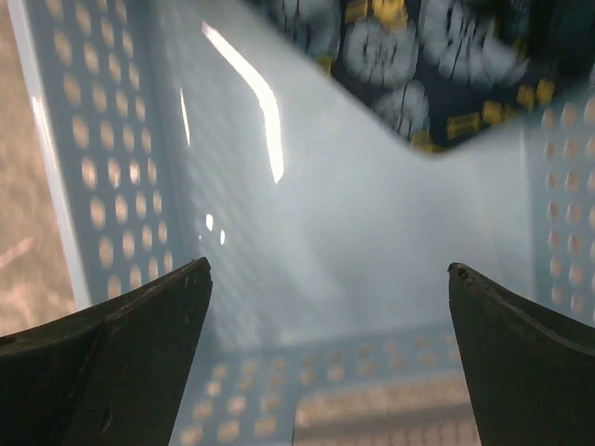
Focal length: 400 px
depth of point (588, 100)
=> Somewhere near 6.3 in.
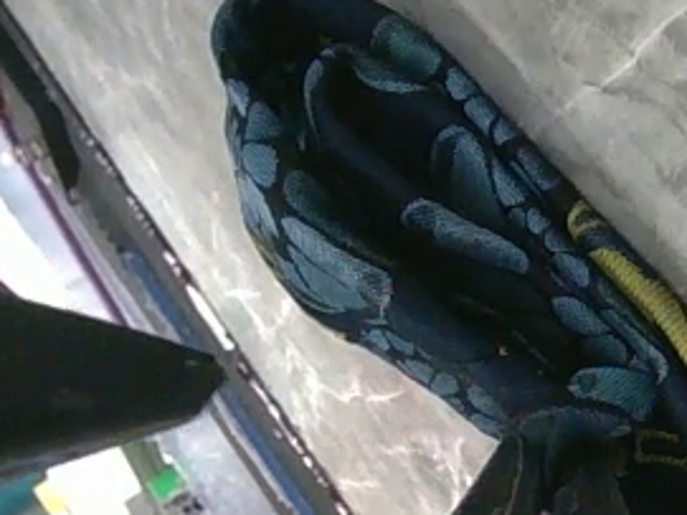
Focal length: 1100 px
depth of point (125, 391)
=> Somewhere near 7.8 in.
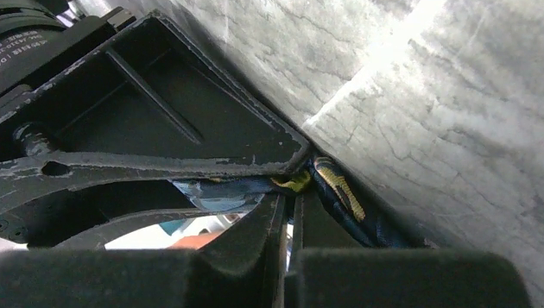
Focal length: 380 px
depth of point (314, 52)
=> Somewhere near 3.3 in.
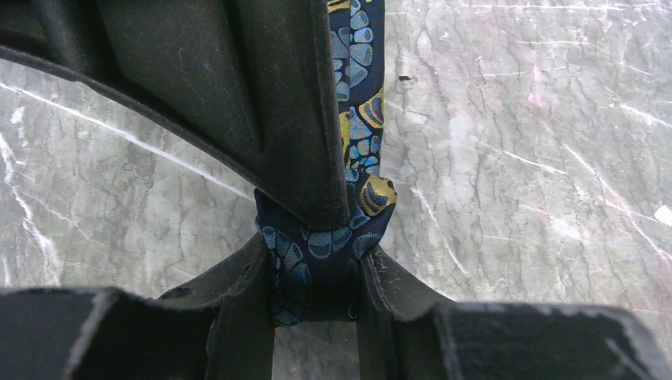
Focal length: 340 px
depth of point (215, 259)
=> Somewhere near 6.0 in.
